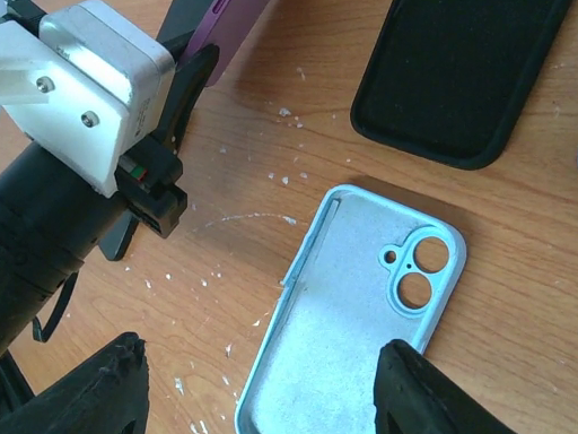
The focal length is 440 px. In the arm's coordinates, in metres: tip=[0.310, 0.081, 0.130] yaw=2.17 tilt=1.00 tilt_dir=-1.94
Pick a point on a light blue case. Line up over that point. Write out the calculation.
Light blue case: at (305, 413)
Where the gripper would land: (460, 340)
Gap right in the image ≈ -0.080 m
Gap up in the image ≈ -0.036 m
Image right, in the arm's axes = (cos(yaw), sin(yaw)) = (cos(2.17), sin(2.17)) = (-0.564, 0.826)
Image up, in the arm's axes = (-sin(yaw), cos(yaw)) = (-0.826, -0.564)
Move = gap right · image right + gap up · image up = -0.080 · (-0.564, 0.826) + (-0.036) · (-0.826, -0.564) = (0.075, -0.046) m
Target = tip + move = (0.310, 0.081) + (0.075, -0.046) = (0.385, 0.035) m
Distance to move = √(0.075² + (-0.046)²) = 0.088 m
Lined up to begin with (within 0.02 m)? 0.088 ≥ 0.02, so no
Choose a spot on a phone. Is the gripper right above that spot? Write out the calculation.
Phone: at (480, 6)
Where the gripper would land: (460, 340)
Gap right in the image ≈ 0.031 m
Gap up in the image ≈ 0.143 m
Image right, in the arm's axes = (cos(yaw), sin(yaw)) = (cos(2.17), sin(2.17)) = (-0.564, 0.826)
Image up, in the arm's axes = (-sin(yaw), cos(yaw)) = (-0.826, -0.564)
Move = gap right · image right + gap up · image up = 0.031 · (-0.564, 0.826) + 0.143 · (-0.826, -0.564) = (-0.136, -0.055) m
Target = tip + move = (0.310, 0.081) + (-0.136, -0.055) = (0.174, 0.026) m
Distance to move = √((-0.136)² + (-0.055)²) = 0.147 m
Lined up (within 0.02 m)? 0.147 ≥ 0.02, so no
